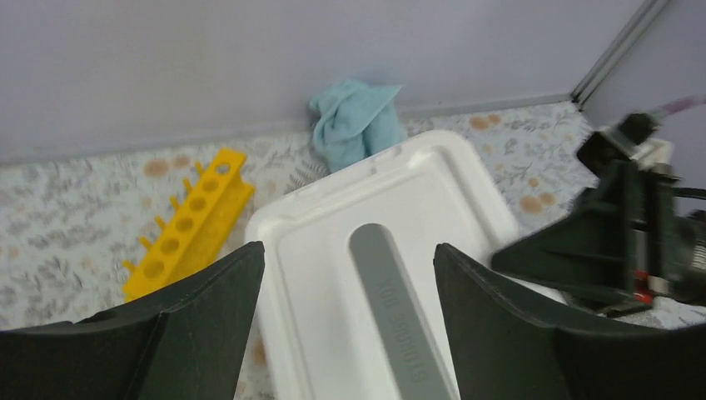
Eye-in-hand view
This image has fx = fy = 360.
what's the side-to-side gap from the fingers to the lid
right 5.1 centimetres
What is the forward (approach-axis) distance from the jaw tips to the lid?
roughly 10.9 centimetres
